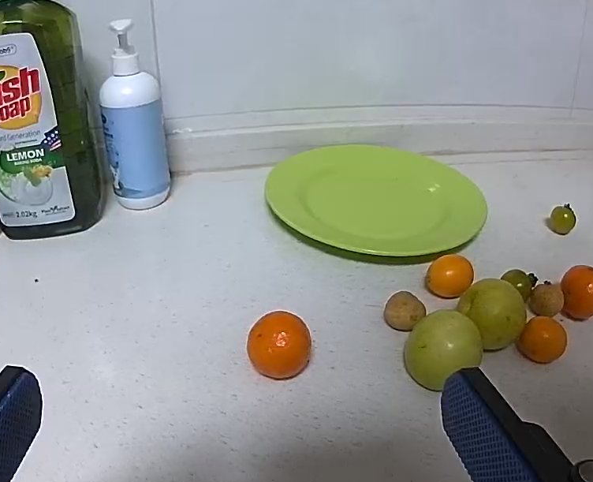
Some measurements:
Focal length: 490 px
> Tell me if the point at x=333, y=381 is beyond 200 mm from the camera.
Yes
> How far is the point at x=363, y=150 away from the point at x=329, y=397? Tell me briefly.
336 mm or so.
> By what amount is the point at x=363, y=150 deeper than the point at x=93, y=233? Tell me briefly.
Looks like 121 mm.
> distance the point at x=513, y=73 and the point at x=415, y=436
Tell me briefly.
About 512 mm.
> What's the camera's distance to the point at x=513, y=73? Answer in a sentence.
Its depth is about 578 mm.
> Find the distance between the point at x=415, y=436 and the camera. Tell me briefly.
Approximately 260 mm.
